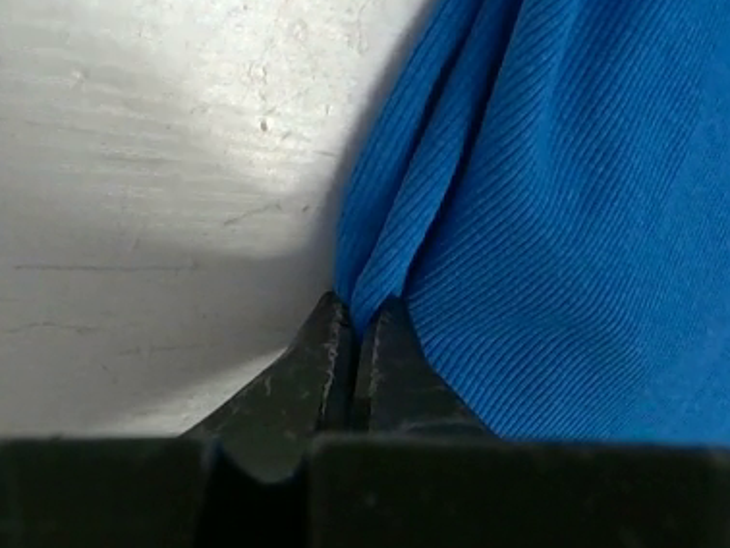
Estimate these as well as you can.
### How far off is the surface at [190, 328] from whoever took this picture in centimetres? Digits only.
13.6

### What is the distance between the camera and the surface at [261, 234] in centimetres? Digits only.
13.4

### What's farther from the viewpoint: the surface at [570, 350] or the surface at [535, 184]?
surface at [570, 350]

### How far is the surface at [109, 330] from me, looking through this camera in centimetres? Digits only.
12.8

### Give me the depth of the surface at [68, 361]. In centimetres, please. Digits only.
12.7

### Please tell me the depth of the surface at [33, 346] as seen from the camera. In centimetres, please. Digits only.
12.3

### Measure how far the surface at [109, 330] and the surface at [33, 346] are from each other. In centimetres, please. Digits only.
1.2

